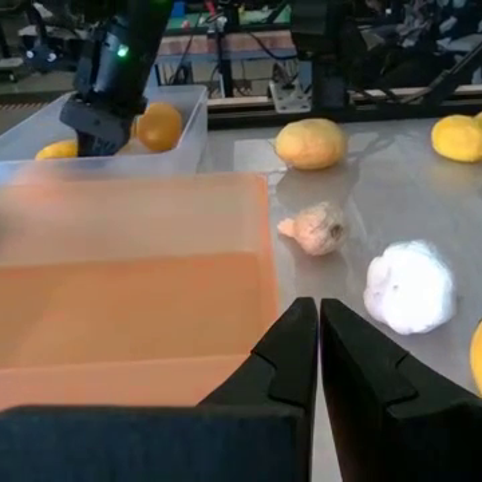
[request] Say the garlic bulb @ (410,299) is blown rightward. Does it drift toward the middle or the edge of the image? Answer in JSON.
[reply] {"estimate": "the edge"}
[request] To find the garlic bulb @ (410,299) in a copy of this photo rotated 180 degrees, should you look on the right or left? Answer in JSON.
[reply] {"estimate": "left"}
